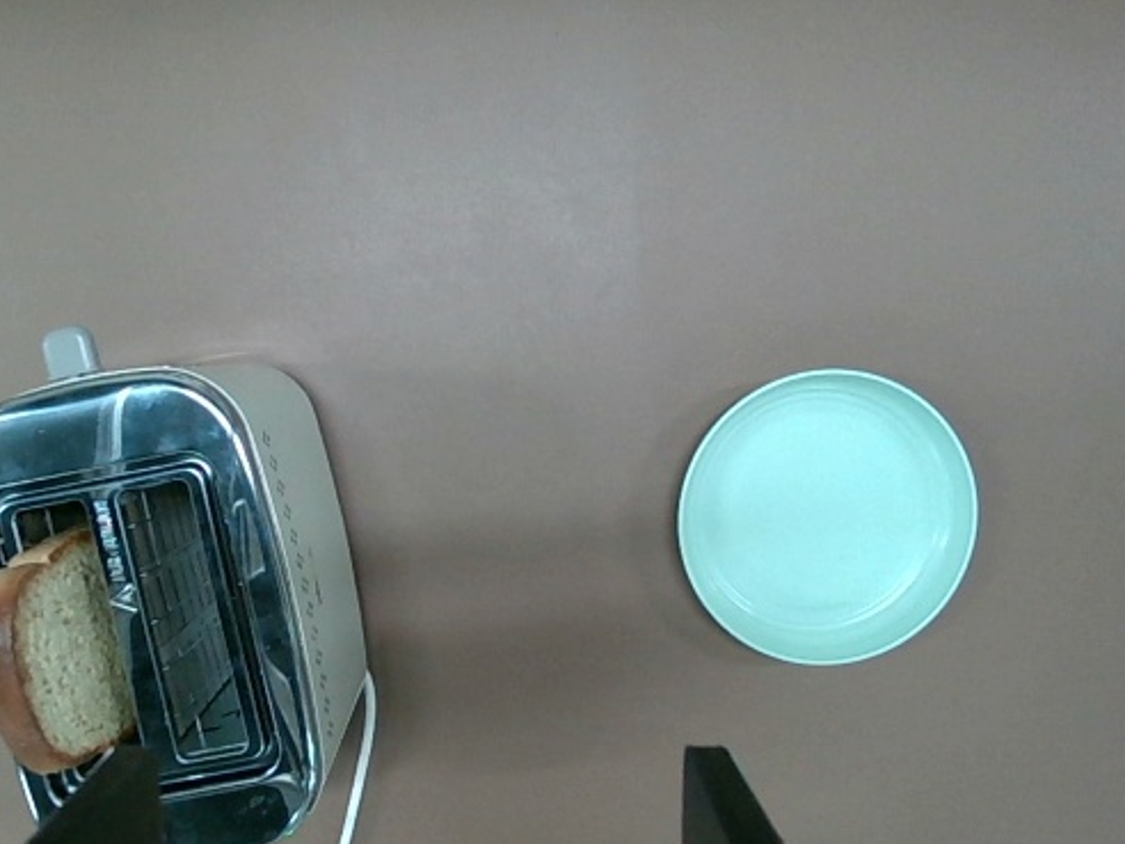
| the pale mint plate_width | 19.8cm. |
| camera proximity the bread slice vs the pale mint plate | The bread slice. |
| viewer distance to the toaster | 42.4cm. |
